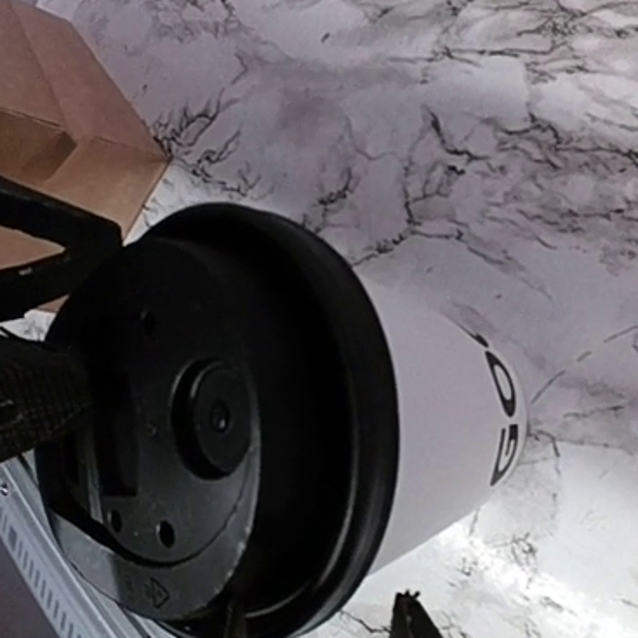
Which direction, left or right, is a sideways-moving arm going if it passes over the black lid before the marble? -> Right.
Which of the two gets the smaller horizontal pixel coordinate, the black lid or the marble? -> The black lid.
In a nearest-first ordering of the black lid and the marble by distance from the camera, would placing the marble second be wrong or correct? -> Correct.
